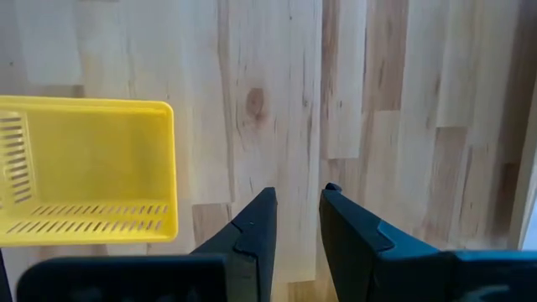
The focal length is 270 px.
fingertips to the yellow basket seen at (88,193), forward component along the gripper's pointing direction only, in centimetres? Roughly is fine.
13 centimeters
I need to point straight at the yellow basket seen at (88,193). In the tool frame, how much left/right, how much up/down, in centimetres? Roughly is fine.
left by 19 centimeters, down by 7 centimeters
